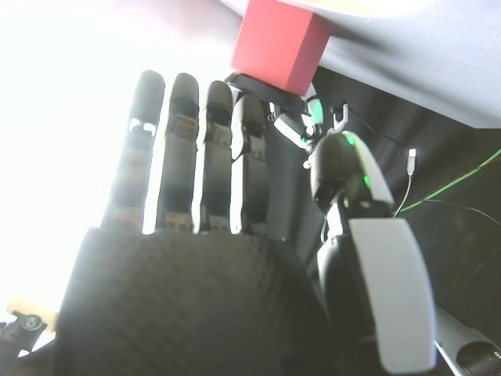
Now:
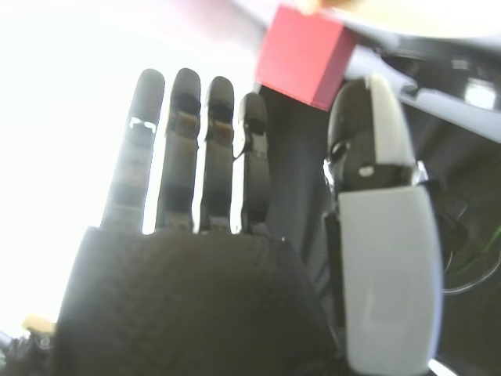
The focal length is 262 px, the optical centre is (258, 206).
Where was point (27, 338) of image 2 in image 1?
[13, 322]
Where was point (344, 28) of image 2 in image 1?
[316, 15]
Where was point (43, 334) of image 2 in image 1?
[29, 317]
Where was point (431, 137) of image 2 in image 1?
[410, 124]
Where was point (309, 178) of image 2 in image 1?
[294, 168]
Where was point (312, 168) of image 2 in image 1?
[297, 157]
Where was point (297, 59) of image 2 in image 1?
[271, 46]
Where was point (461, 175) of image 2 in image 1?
[439, 161]
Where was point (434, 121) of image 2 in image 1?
[413, 109]
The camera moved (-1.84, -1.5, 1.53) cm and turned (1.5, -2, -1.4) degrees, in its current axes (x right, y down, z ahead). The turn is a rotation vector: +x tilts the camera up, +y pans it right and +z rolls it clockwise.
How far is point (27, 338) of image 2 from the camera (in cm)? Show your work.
In image 1: (13, 322)
Lens distortion: too large to triangulate
Depth by eye: about 31.0 cm
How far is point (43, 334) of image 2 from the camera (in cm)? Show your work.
In image 1: (29, 317)
Lens distortion: too large to triangulate
Depth by eye: about 30.9 cm
